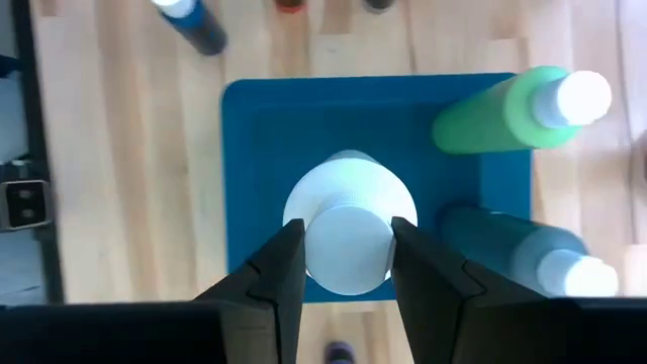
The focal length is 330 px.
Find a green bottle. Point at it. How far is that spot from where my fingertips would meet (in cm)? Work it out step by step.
Where the fingertips would meet: pixel (353, 236), depth ~ 10.9 cm
Green bottle: pixel (531, 111), depth ~ 18.8 cm
Forward = object depth - fingertip depth = 18.8 - 10.9 = 7.9 cm
Right of the fingertips ~ 11.1 cm
Down from the fingertips ~ -5.8 cm
Straight-line distance = sqrt(forward**2 + right**2 + down**2) = sqrt(7.9**2 + 11.1**2 + (-5.8)**2) = 14.8 cm
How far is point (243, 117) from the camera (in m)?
0.316
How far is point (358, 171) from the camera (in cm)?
11.5
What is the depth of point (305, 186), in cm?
11.8
